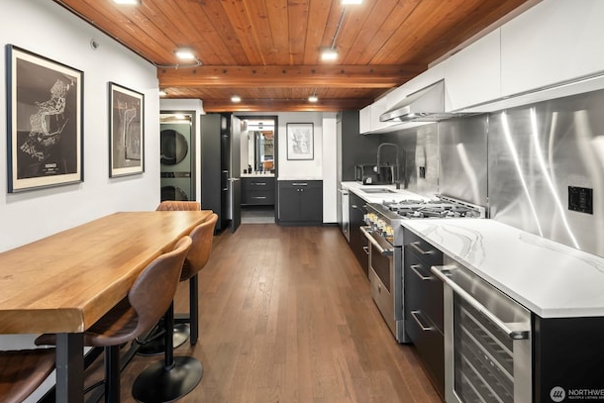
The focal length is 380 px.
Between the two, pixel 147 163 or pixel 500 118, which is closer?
pixel 500 118

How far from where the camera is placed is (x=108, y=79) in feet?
10.2

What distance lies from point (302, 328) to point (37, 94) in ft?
7.95

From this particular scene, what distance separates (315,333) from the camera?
3.04 metres

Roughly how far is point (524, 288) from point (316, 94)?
5.29m

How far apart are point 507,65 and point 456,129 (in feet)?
4.75

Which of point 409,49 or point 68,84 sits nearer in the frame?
point 68,84

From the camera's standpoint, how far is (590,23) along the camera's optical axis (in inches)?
52.5

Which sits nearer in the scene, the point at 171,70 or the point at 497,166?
the point at 497,166

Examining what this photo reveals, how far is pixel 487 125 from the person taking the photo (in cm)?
276

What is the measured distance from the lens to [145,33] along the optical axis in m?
3.21

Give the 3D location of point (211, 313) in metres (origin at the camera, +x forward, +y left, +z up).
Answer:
(3.45, 0.81, -1.01)

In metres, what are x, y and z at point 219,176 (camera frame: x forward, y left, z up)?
(6.90, 1.49, 0.45)

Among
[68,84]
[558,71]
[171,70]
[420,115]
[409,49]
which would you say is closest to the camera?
[558,71]

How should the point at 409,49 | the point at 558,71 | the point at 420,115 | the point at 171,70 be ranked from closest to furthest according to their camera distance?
the point at 558,71
the point at 420,115
the point at 409,49
the point at 171,70

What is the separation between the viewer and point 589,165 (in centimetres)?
179

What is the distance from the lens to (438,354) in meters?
2.10

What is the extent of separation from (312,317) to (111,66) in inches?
107

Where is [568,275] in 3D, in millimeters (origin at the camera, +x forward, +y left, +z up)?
(1499, -1056, -294)

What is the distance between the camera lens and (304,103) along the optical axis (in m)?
7.07

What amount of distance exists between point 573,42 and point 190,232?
224cm

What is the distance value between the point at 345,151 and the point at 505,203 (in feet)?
14.7

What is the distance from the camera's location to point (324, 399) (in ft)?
7.16
